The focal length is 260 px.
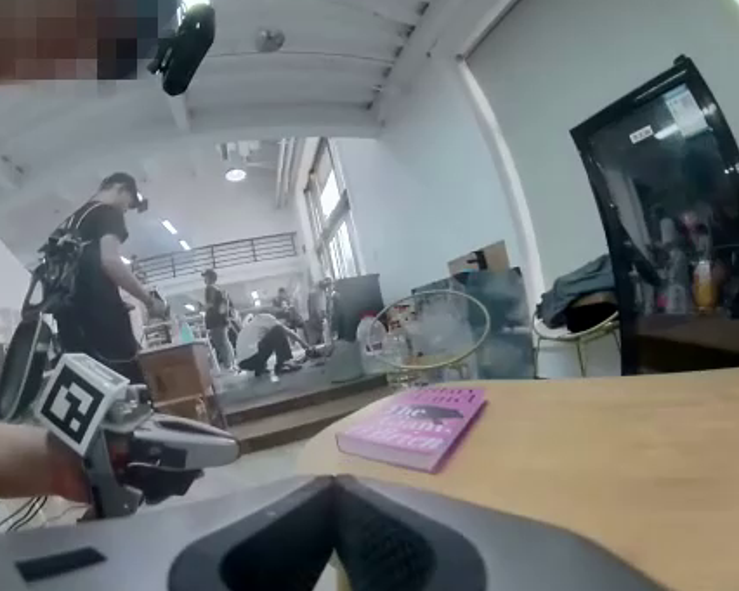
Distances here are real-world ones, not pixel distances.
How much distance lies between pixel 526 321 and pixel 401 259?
5.305 feet

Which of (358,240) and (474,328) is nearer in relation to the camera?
(474,328)

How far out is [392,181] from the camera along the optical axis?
2836mm

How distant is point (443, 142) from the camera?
2.05 m

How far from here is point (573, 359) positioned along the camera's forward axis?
1.29 metres

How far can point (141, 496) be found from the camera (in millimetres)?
139

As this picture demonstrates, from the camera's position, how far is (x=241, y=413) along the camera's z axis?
1.58 meters

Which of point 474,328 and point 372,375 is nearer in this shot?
point 474,328

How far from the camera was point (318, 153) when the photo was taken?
19.091 feet

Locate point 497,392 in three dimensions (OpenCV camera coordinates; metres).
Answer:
(0.265, 0.189, 0.489)

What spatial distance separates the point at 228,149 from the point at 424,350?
6.86 m

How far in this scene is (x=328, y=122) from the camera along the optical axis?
8.305ft

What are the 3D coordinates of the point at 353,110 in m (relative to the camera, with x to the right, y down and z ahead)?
(-0.132, -2.052, 2.659)

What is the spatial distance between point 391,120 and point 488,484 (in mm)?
3166

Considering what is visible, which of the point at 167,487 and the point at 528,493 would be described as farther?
the point at 528,493

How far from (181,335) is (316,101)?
262.0 centimetres

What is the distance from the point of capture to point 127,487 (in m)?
0.13

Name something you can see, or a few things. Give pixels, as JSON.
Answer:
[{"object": "tabletop", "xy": [673, 458]}]
